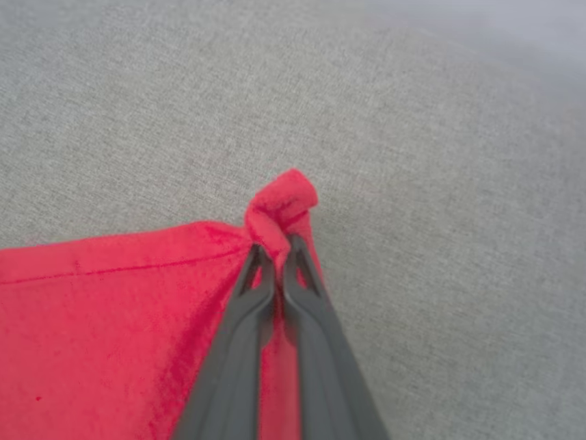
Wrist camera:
Q: What depth does the camera see the point at (340, 183) at? Reply in plain English.
A: About 19.3 cm from the camera.
Q: Please determine how far apart the point at (374, 278) and the point at (340, 183) are. Reply in plain English.
A: Around 5.6 cm, point to point.
Q: Along the viewing direction, how far away is the point at (451, 327)? Reply in plain English.
A: The point at (451, 327) sits about 17.9 cm away.
Q: Work out how far the point at (171, 144) is from the point at (27, 232). Reply in plain English.
A: About 9.2 cm, straight-line.
